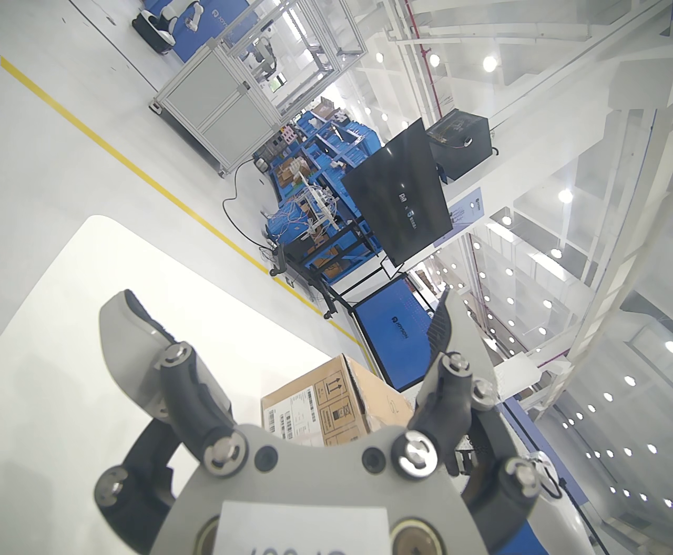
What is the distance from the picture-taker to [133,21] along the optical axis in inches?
116.33

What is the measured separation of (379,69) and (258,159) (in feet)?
9.923

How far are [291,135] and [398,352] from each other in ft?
14.747

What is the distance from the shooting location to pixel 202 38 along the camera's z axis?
11.092 feet

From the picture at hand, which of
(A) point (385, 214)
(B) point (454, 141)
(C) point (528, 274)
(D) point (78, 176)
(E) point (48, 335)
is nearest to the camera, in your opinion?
(E) point (48, 335)

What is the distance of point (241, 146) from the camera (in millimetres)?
2830

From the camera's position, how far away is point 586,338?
171.81 inches

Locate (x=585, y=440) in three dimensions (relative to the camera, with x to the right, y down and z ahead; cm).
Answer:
(588.4, 351.5, 499.7)

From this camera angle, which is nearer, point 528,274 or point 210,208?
point 210,208

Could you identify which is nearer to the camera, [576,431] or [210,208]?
[210,208]

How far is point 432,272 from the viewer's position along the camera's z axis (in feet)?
18.124

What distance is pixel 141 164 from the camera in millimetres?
1644

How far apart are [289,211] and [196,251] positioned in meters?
1.703

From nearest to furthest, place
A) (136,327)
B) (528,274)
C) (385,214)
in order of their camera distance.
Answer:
(136,327), (385,214), (528,274)

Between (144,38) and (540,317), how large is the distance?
8698 millimetres

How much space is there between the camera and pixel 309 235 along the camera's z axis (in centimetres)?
283.1

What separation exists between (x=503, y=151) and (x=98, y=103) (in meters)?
4.245

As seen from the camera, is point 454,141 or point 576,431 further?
point 576,431

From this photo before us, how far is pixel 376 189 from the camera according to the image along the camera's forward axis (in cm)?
229.0

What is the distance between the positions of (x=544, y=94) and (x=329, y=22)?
2936mm

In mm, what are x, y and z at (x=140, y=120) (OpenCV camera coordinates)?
(-1491, -1332, 1962)

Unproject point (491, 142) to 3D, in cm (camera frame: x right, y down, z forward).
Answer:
(232.8, -191.6, 331.3)

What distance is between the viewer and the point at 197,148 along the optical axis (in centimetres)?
272.6
